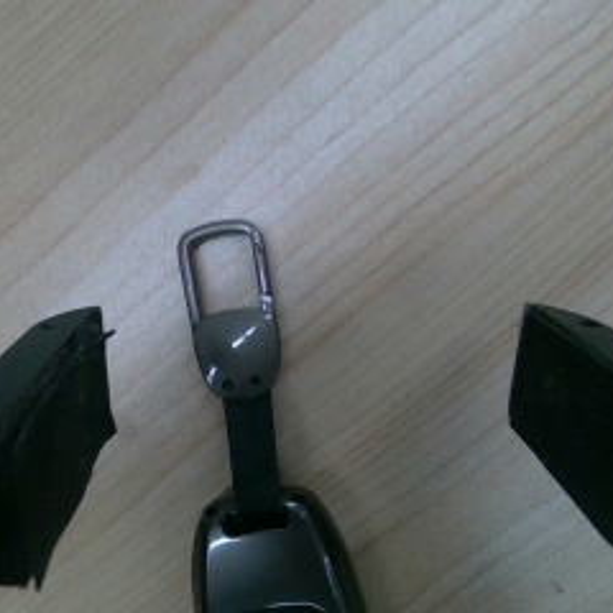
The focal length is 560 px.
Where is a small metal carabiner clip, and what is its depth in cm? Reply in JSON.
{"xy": [236, 335], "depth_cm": 12.9}
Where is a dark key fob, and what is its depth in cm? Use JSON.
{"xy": [269, 568], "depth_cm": 12.6}
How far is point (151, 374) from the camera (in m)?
0.145
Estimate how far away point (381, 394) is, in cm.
14.0
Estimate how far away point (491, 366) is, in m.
0.137
